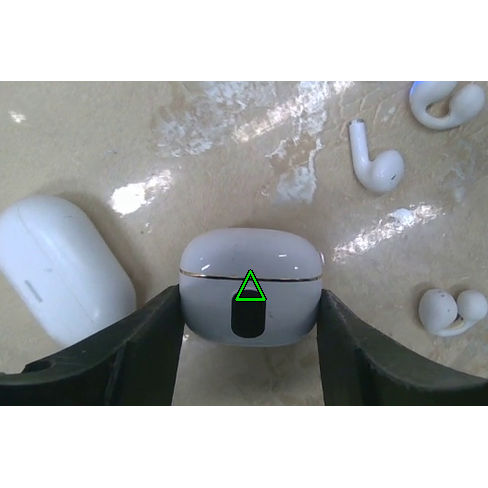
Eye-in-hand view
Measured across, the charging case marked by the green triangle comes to 5.1 cm.
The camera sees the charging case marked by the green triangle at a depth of 12.5 cm.
